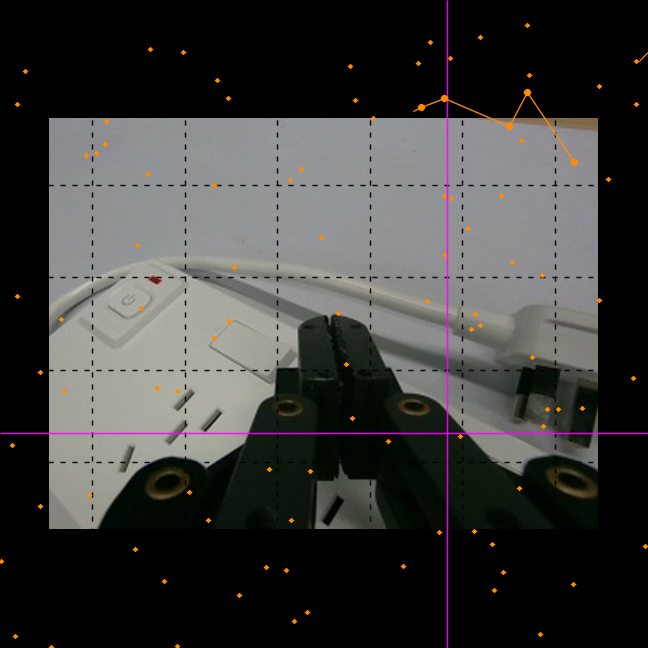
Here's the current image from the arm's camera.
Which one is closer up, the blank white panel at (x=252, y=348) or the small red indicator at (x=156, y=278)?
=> the blank white panel
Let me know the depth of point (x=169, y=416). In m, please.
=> 0.112m
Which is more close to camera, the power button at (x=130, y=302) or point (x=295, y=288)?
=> the power button at (x=130, y=302)
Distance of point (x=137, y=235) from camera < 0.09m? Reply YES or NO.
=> NO
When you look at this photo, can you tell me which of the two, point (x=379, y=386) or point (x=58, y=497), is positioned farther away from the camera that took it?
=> point (x=58, y=497)
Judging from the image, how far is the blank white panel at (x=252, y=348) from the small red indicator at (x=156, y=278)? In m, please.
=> 0.059m
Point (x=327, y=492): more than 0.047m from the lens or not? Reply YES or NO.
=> YES
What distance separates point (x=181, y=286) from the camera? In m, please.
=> 0.146m
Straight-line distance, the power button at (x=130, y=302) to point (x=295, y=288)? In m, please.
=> 0.073m
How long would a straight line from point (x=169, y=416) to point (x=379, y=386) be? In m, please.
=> 0.070m
